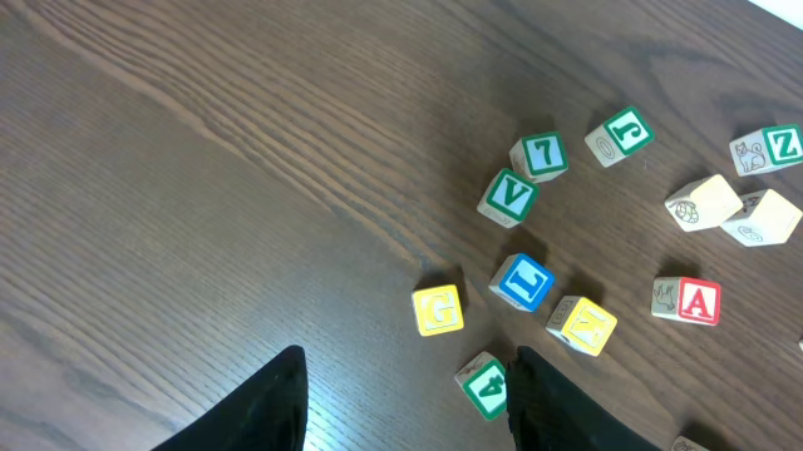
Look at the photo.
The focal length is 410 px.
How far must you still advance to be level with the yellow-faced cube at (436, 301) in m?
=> 0.155 m.
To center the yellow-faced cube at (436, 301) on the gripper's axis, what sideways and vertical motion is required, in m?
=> 0.021 m to the right, 0.095 m down.
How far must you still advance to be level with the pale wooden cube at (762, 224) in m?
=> 0.193 m.
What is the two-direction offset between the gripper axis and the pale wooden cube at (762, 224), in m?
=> 0.259 m to the right, 0.056 m down.
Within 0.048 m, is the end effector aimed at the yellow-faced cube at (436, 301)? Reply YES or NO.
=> NO.
